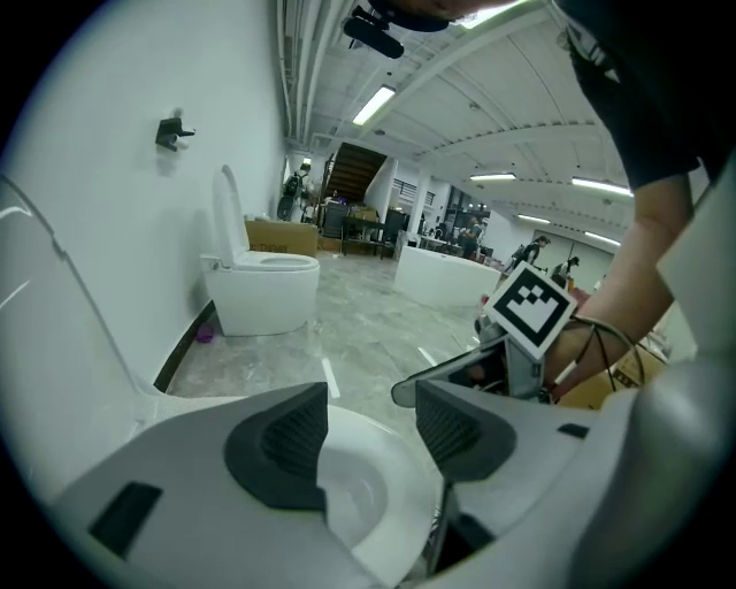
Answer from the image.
In this image, the depth of point x=262, y=351 is roughly 0.9 meters.
In this image, the depth of point x=452, y=152 is roughly 2.9 meters.
In this image, the depth of point x=263, y=169 is roughly 2.0 meters.
